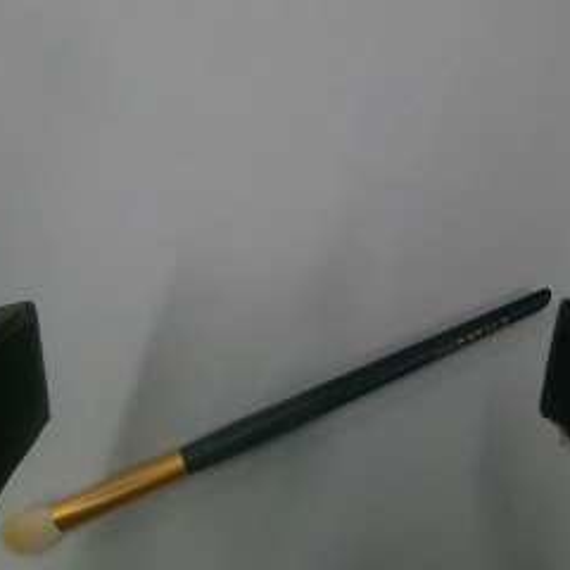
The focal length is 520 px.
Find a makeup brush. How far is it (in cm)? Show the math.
Location: (36, 526)
Edge pixels: (5, 543), (539, 290)
Apparent size = √((539 - 5)² + (543 - 290)²) = 591 px
Actual size ≈ 16.2 cm
Distance = focal length · actual size / apparent size = 520 · 16.2 / 591 = 14.3 cm
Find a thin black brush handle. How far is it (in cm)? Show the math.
Location: (309, 404)
Edge pixels: (186, 461), (548, 294)
Apparent size = √((548 - 186)² + (461 - 294)²) = 399 px
Actual size ≈ 11.0 cm
Distance = focal length · actual size / apparent size = 520 · 11.0 / 399 = 14.3 cm
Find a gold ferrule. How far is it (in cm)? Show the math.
Location: (160, 471)
Edge pixels: (53, 521), (182, 460)
Apparent size = √((182 - 53)² + (521 - 460)²) = 143 px
Actual size ≈ 3.7 cm
Distance = focal length · actual size / apparent size = 520 · 3.7 / 143 = 13.5 cm
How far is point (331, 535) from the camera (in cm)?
13.5
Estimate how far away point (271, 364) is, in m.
0.143
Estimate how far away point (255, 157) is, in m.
0.155
